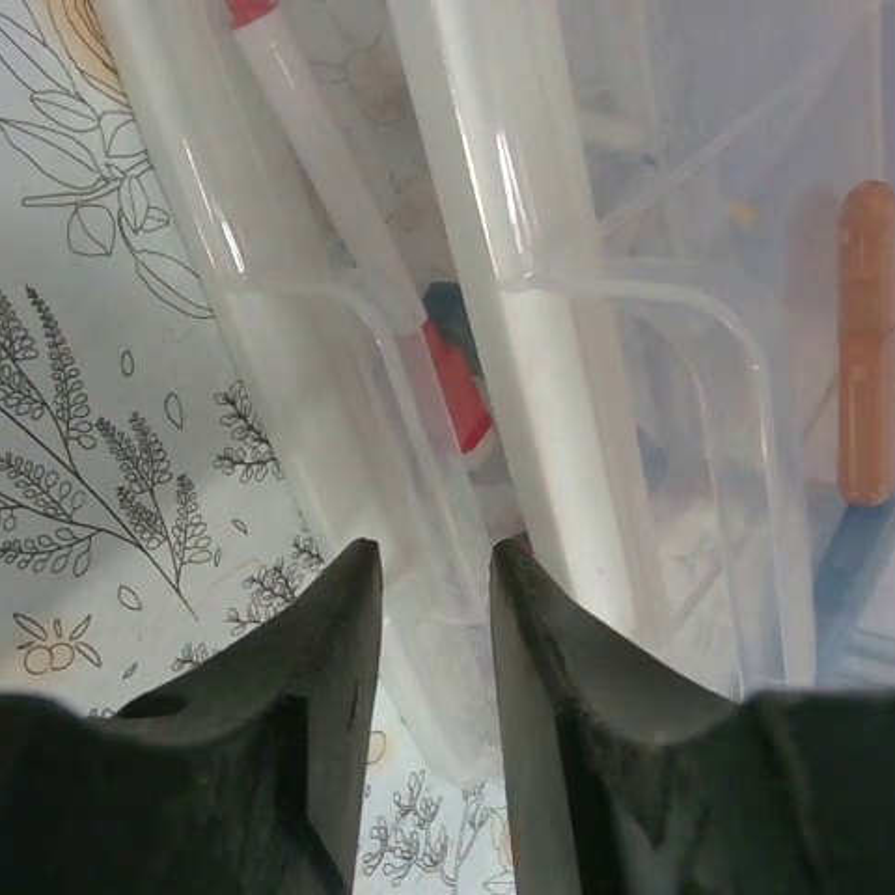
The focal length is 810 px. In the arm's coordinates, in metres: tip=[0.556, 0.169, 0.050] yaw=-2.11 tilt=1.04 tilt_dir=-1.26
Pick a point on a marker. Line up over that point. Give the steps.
Marker: pixel (317, 144)
Going straight down, the gripper lands at: (284, 516)
Gap right in the image ≈ -0.003 m
Gap up in the image ≈ 0.075 m
Image right, in the arm's axes = (cos(yaw), sin(yaw)) = (cos(-2.11), sin(-2.11)) = (-0.513, -0.858)
Image up, in the arm's axes = (-sin(yaw), cos(yaw)) = (0.858, -0.513)
Move = gap right × image right + gap up × image up = -0.003 × (-0.513, -0.858) + 0.075 × (0.858, -0.513) = (0.066, -0.036) m
New position = tip + move = (0.556, 0.169) + (0.066, -0.036) = (0.622, 0.133) m
Length of the move = √(0.066² + (-0.036)²) = 0.075 m
Lined up before moving (within 0.02 m)? 0.075 ≥ 0.02, so no
